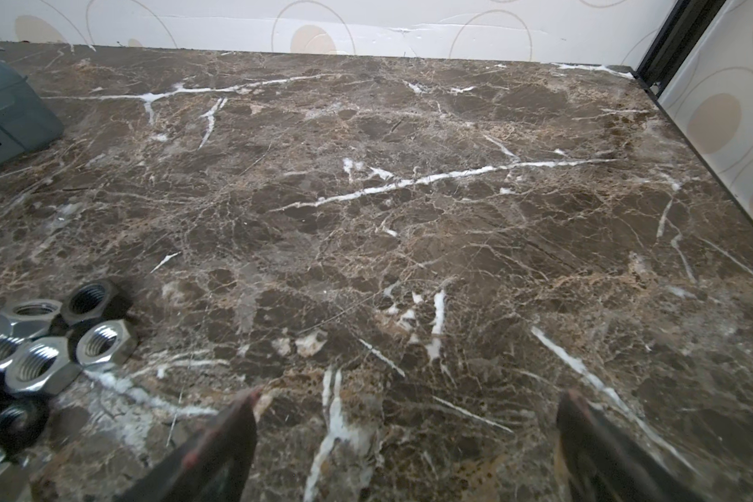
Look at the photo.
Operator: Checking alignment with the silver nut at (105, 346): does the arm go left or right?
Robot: Left, no doubt.
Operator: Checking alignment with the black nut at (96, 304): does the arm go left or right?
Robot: Left, no doubt.
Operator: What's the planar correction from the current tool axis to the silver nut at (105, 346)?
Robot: Move 15.7 centimetres to the left and 3.1 centimetres down.
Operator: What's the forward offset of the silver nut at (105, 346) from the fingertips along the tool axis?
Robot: 5.5 centimetres ahead.
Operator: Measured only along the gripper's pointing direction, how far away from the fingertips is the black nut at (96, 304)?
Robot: It's 7.0 centimetres.
